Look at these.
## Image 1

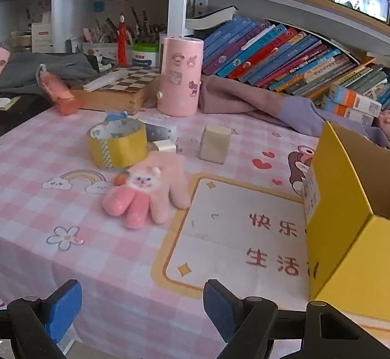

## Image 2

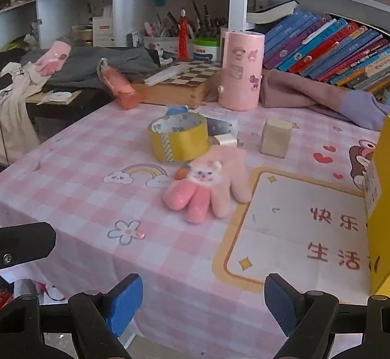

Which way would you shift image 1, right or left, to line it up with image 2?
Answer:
right
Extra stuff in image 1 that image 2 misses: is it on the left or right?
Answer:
right
